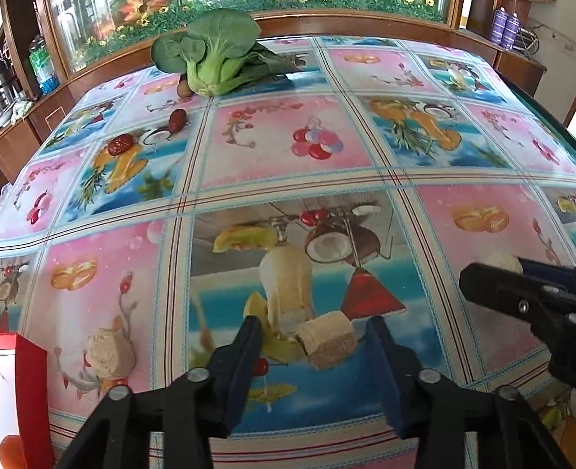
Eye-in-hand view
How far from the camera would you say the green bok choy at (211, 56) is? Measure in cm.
24.4 centimeters
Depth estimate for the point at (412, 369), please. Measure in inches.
2.9 inches
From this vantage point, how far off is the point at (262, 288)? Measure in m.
0.138 meters
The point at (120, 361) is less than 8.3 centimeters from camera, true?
No
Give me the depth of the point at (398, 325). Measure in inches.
4.7 inches
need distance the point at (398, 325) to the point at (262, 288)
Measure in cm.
7.0 centimeters
